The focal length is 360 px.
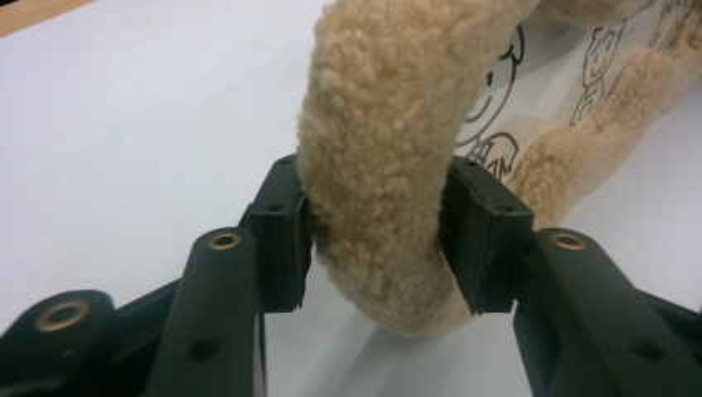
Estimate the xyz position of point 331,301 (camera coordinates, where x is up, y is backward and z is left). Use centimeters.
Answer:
(-4.0, -13.8, 0.7)

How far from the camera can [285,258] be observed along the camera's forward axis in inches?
3.12

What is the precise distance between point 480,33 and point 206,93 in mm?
183

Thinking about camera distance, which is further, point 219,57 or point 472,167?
point 219,57

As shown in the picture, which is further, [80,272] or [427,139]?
[80,272]

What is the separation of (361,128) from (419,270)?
0.132ft

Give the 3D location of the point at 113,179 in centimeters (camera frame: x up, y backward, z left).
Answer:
(0.9, -17.2, 11.4)

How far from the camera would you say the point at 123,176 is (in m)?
0.174

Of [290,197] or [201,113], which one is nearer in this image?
[290,197]

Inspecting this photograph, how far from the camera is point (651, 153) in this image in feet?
0.646

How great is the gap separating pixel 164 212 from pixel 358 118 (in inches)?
4.78

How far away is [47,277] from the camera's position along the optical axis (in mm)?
140

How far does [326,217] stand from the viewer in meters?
0.088

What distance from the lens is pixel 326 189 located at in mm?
85

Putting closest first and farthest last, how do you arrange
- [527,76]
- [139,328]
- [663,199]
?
1. [139,328]
2. [527,76]
3. [663,199]

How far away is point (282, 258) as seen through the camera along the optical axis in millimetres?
79

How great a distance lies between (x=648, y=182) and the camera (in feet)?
0.601

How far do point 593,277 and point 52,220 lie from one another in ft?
0.648

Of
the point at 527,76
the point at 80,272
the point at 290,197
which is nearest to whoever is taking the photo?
the point at 290,197

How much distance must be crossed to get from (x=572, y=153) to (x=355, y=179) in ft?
0.347

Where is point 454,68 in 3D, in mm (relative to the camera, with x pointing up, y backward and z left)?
(28, -78, -23)

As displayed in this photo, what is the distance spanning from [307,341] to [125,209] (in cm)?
10.3

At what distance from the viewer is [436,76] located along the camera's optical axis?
77 mm
